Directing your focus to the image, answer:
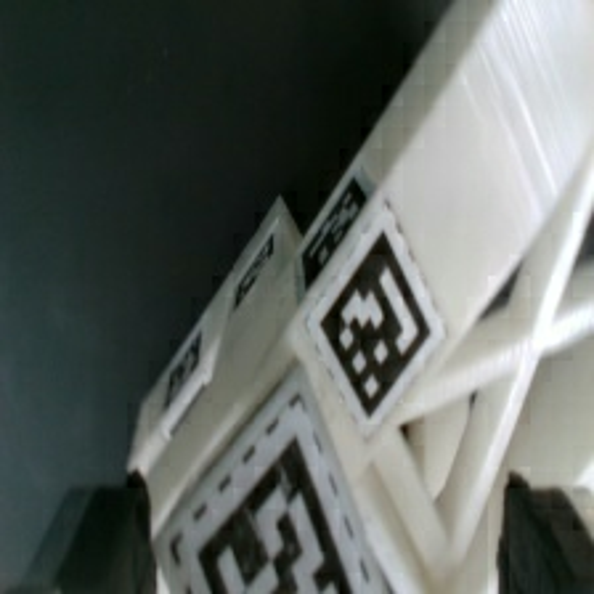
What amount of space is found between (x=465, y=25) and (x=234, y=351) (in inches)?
3.00

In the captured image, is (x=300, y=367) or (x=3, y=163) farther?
(x=3, y=163)

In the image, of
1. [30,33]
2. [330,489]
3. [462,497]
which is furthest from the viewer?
[30,33]

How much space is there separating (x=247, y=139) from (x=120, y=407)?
100 millimetres

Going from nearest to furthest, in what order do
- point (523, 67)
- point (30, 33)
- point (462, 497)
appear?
point (523, 67), point (462, 497), point (30, 33)

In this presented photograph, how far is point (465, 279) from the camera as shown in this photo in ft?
0.31

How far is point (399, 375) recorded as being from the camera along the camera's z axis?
9.9 centimetres

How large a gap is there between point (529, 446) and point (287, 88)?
4.87 inches

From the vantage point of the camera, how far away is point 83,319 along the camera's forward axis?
0.662 ft

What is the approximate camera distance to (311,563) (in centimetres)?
6.6

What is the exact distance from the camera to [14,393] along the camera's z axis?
207 millimetres

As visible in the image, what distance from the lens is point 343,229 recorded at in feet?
0.33

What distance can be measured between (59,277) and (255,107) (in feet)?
0.34

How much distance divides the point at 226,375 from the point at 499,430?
7.4 cm

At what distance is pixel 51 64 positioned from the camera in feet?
0.59

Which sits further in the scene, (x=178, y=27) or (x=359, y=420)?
(x=178, y=27)

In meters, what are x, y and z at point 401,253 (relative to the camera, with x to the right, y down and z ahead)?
(0.023, -0.005, 0.094)

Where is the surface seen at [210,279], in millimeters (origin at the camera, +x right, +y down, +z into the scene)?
(-43, -3, 201)

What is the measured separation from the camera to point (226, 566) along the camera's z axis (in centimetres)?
6.6

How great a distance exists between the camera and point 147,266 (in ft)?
0.65

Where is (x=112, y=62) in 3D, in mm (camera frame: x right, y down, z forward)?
(-81, -56, 182)

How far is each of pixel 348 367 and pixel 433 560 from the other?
0.05m

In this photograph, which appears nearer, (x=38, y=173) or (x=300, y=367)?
(x=300, y=367)
